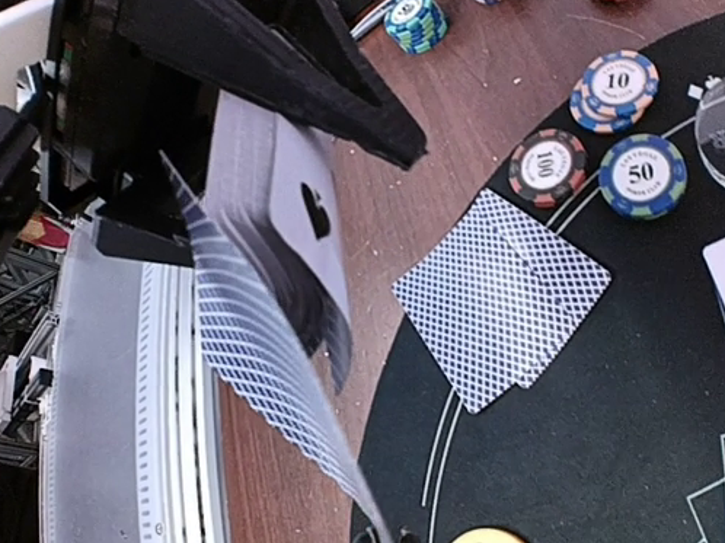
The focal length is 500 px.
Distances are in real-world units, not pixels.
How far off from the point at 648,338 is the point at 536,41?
184 mm

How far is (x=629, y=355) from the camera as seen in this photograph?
0.572ft

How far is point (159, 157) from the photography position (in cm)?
15.5

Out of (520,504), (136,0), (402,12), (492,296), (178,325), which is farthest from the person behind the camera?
(178,325)

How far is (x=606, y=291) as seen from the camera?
189 millimetres

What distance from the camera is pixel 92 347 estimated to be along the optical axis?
1.934ft

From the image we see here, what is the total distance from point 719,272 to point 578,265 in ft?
0.203

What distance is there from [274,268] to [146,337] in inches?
17.16

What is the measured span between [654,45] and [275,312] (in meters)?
0.230

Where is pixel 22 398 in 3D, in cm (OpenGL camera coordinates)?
(-64.5, -23.2, -76.3)

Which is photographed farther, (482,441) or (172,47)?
(482,441)

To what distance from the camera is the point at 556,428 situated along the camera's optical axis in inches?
7.30

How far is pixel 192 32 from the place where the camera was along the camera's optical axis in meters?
0.094

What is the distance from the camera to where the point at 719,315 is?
0.153 m

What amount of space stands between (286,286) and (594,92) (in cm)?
19.6

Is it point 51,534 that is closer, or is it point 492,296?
point 492,296

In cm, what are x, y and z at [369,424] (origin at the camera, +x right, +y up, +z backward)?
(0.3, -8.0, -25.2)

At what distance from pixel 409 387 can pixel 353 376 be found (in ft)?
0.137

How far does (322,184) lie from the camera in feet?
0.370

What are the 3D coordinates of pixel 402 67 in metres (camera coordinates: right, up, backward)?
(0.028, 0.145, -0.332)

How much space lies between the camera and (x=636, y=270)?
183 millimetres

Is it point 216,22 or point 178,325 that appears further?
point 178,325

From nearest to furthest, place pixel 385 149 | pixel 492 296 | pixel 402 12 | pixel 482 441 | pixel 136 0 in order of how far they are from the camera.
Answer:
pixel 136 0, pixel 385 149, pixel 482 441, pixel 492 296, pixel 402 12
